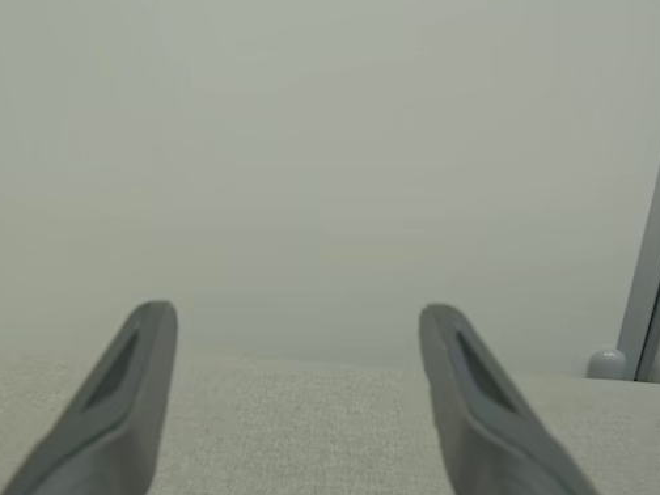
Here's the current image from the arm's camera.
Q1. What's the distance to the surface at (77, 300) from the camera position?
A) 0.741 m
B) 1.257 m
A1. A)

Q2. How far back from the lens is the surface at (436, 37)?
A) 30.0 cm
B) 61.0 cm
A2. B)

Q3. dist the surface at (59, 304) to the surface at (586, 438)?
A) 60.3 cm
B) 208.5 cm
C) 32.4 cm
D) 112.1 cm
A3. A)

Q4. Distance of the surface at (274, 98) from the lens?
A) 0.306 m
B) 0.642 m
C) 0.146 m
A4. B)

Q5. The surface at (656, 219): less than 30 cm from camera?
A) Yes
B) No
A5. B)

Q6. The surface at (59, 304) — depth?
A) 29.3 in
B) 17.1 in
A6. A)

